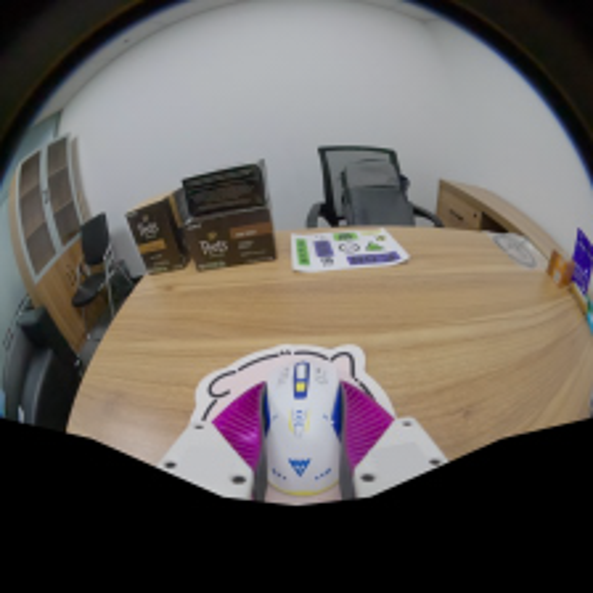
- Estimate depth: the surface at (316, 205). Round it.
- 103 cm.
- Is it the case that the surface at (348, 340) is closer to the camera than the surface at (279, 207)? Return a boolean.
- True
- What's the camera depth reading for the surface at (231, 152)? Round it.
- 124 cm.
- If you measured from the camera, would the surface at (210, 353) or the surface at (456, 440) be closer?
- The surface at (456, 440).
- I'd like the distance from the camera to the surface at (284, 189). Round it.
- 140 cm.
